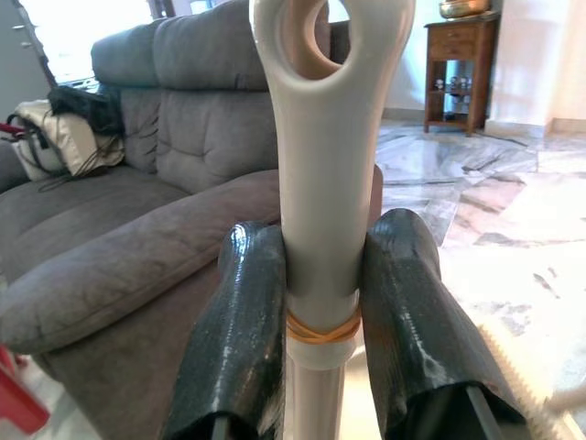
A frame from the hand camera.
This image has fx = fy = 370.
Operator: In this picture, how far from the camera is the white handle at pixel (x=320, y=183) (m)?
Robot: 0.076 m
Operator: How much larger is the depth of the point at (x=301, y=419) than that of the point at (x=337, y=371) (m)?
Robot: 0.021 m
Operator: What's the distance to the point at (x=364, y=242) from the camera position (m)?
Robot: 0.092 m
